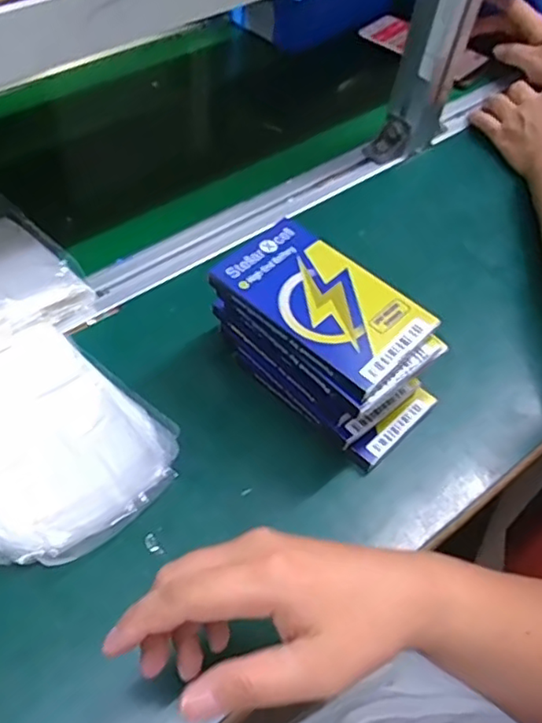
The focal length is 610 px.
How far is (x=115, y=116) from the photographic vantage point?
896 millimetres

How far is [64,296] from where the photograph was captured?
0.475 m

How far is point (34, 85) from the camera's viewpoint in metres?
0.736

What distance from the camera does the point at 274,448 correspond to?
1.411 ft

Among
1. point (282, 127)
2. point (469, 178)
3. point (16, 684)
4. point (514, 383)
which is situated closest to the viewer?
point (16, 684)

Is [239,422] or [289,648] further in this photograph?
[239,422]

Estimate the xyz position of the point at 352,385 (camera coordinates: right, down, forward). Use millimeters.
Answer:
(48, 15, 374)

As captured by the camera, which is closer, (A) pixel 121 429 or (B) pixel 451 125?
(A) pixel 121 429

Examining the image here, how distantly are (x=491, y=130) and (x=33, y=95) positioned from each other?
0.527 m

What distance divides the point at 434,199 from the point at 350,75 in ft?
0.923

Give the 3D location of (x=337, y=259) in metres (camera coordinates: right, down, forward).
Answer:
(0.043, -0.068, 0.421)

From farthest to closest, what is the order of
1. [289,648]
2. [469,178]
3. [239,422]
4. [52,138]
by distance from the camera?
[52,138] → [469,178] → [239,422] → [289,648]

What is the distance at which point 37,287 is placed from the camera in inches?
18.36

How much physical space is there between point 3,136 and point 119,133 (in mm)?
180

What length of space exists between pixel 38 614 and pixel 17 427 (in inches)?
5.08

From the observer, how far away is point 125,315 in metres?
0.501

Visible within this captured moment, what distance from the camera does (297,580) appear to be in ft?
0.827

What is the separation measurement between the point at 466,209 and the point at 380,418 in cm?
29.3

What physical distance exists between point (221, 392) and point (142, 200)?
637 mm

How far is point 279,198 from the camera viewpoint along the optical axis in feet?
2.035

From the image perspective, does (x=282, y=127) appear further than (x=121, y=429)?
Yes

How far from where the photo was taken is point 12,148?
811 millimetres

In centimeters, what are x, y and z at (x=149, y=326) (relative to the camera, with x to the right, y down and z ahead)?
(-9.9, -2.7, 49.3)
